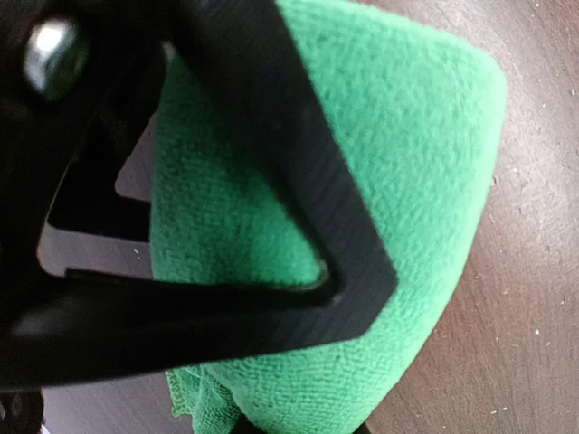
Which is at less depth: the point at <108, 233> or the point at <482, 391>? point at <108, 233>
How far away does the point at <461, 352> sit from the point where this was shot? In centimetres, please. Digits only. 10.2
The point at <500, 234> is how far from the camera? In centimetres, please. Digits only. 9.0
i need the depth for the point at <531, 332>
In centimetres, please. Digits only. 9.3
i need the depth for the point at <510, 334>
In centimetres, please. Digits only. 9.5
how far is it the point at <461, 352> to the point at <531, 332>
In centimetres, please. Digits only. 3.1
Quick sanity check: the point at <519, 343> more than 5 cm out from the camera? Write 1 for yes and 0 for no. 1
